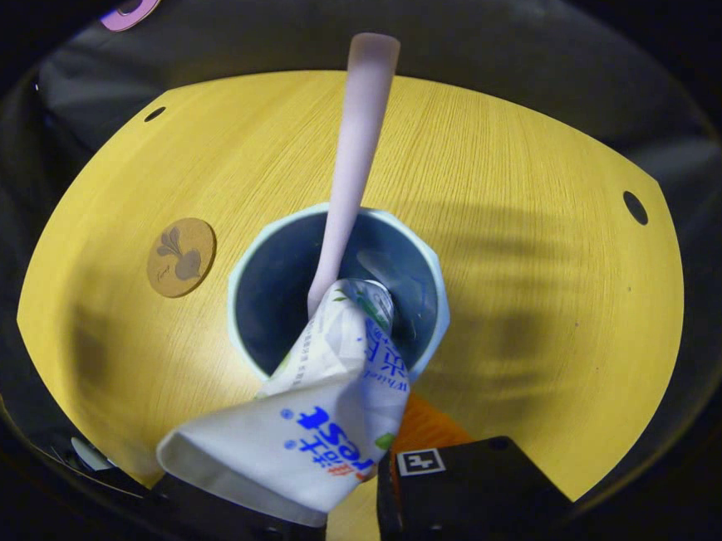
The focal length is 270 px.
Nearer to camera: pixel [176, 187], or pixel [475, 413]?
pixel [475, 413]
pixel [501, 265] further than 100mm from cam
(yes/no)
Yes
Does the camera see pixel [400, 137] from a shorter distance than pixel [233, 259]? (yes/no)
No
